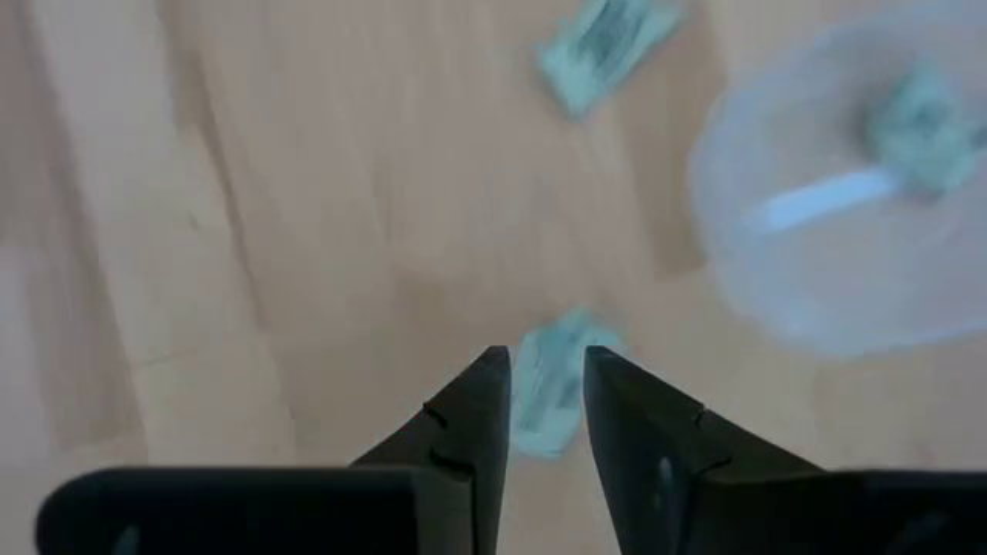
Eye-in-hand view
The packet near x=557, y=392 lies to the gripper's right.
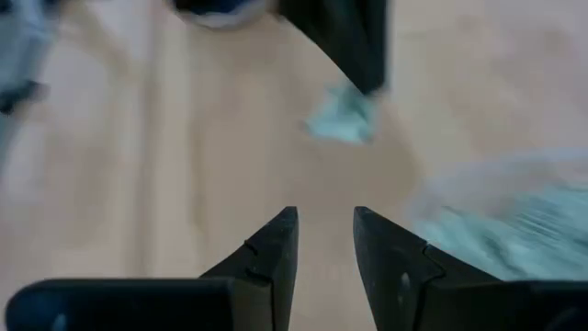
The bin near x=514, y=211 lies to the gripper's right.
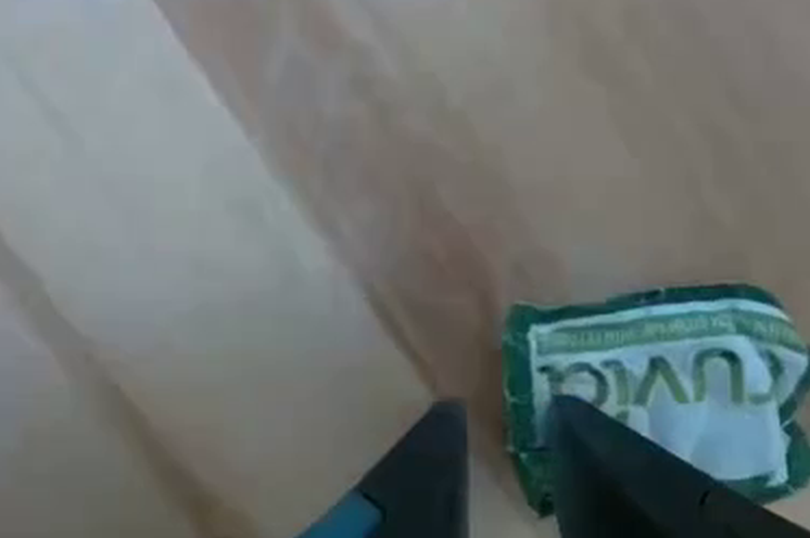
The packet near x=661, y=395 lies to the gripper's right.
